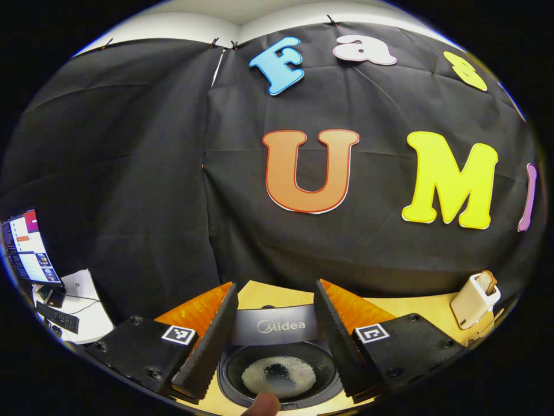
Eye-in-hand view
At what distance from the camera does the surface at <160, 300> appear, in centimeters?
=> 63.8 cm.
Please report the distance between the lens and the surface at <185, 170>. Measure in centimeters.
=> 65.7 cm.
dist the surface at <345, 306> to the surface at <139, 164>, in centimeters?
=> 73.5 cm.
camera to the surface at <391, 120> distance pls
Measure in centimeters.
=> 38.2 cm.
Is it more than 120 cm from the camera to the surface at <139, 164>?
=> No.
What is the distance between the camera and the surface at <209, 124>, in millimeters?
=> 665 mm.
